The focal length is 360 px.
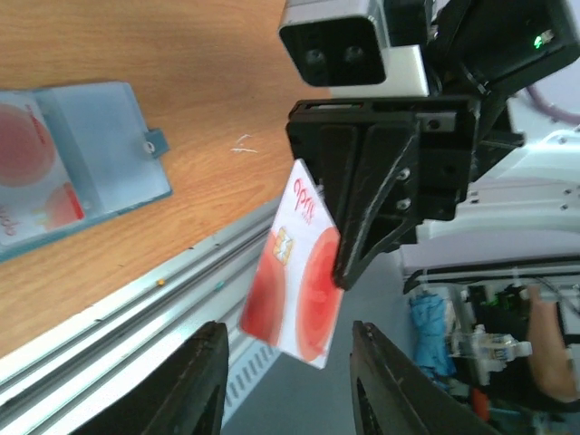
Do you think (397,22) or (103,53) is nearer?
(397,22)

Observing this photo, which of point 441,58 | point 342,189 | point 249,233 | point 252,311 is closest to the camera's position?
point 252,311

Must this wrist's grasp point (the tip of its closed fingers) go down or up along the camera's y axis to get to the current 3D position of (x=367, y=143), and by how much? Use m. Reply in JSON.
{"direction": "up", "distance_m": 0.068}

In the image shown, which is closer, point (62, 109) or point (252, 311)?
point (252, 311)

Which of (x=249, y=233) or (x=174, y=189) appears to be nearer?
(x=174, y=189)

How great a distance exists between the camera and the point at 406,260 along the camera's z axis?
82.2 centimetres

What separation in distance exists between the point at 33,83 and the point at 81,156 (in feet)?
0.19

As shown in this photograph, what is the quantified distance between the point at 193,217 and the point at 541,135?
308 mm

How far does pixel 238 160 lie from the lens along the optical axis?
415mm

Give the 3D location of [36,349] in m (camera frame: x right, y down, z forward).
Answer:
(-0.163, 0.088, 0.229)

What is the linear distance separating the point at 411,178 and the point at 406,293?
678mm

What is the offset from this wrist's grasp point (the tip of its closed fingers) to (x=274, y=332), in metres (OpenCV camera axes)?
(-0.005, 0.002, 0.014)

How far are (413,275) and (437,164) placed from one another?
2.211 ft

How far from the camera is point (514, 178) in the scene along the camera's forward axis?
12.09 inches

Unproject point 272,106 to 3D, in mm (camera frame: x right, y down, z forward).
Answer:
(-20, -148, 485)

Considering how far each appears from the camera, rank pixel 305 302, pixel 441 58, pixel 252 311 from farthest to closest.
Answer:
pixel 441 58, pixel 305 302, pixel 252 311

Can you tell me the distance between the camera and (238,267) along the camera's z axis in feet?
1.28

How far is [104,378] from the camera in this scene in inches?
10.23

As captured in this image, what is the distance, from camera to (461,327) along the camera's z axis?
3.603 feet

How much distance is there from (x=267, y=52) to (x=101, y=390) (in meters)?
0.44

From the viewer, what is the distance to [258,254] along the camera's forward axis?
41.8cm

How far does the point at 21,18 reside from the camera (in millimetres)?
247

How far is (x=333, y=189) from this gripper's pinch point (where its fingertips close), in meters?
0.09

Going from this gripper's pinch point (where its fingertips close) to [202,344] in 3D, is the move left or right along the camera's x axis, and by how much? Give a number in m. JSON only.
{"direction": "left", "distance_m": 0.019}

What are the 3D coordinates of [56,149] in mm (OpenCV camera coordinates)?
(-159, -45, 242)

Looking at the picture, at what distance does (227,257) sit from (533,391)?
1326 millimetres

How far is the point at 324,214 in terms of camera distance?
13.4cm
